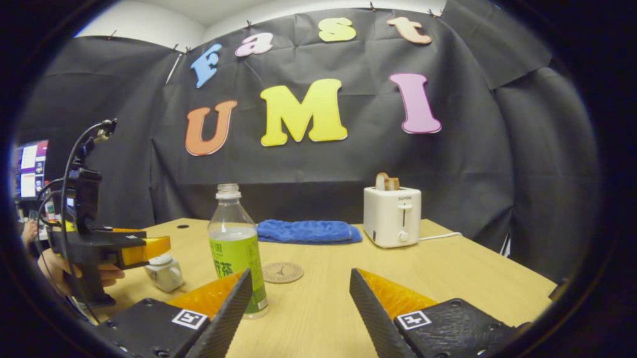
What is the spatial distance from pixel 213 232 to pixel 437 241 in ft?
1.727

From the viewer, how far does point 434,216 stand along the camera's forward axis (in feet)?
2.100

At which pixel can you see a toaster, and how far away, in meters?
(392, 216), 0.443 meters

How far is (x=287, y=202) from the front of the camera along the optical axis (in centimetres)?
74.7

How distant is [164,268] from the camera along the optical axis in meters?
0.218

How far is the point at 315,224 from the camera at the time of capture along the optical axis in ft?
2.064

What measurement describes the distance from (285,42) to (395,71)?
61.3 centimetres

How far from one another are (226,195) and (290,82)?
77.1 centimetres

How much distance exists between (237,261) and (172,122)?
4.009 ft

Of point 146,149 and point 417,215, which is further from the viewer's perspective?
point 146,149

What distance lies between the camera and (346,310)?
0.719ft

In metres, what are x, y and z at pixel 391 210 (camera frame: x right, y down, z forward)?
(0.176, 0.082, 0.443)

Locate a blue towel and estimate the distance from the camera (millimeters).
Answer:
(307, 230), 581 millimeters

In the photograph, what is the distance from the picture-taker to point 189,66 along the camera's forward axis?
0.969 metres

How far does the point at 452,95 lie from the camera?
2.006ft

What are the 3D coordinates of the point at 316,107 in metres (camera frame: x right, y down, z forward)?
(-0.004, -0.324, 0.747)

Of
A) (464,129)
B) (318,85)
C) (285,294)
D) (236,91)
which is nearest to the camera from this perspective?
(285,294)

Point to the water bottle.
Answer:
(236, 253)

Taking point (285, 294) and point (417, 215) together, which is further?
point (417, 215)

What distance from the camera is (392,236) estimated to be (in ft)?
1.455
